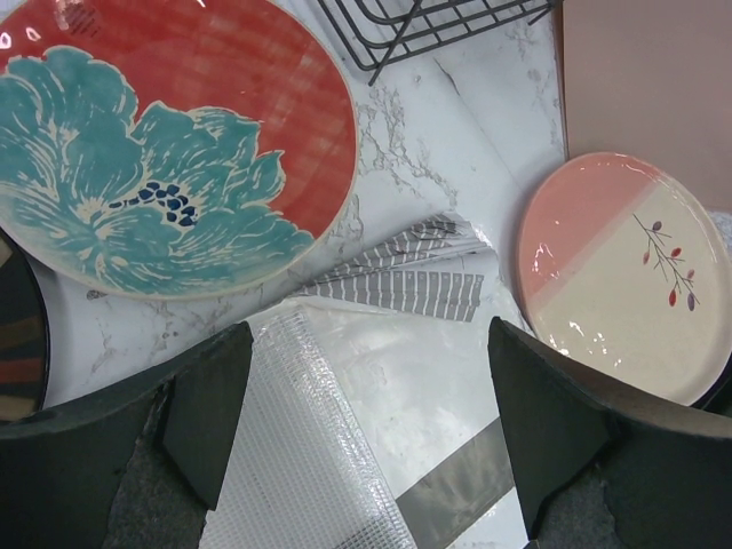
The plate located at (x=178, y=134) lies roughly 20.6 centimetres from the fingertips.
